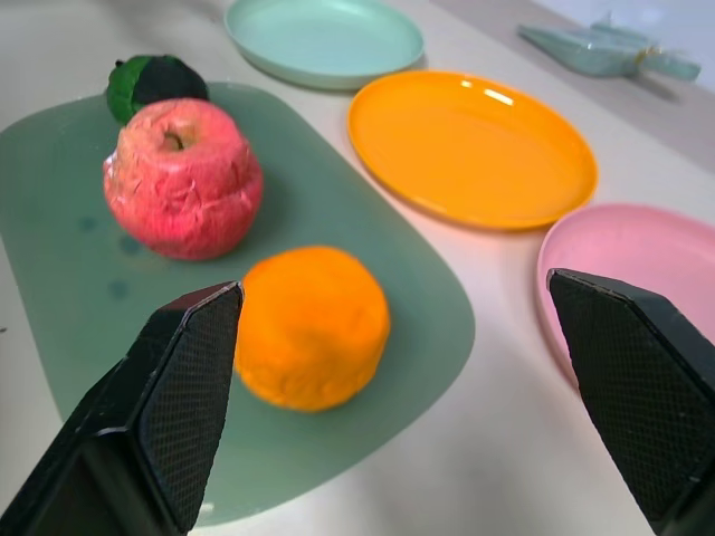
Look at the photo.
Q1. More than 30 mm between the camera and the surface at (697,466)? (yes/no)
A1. Yes.

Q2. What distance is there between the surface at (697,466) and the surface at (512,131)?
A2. 387 mm.

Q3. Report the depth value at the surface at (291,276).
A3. 186 mm.

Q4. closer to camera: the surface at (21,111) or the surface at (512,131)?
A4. The surface at (21,111).

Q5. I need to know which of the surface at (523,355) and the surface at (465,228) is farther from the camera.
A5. The surface at (465,228).

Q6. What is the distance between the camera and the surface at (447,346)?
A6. 239 mm.

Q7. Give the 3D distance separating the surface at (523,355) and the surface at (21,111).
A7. 380 mm.

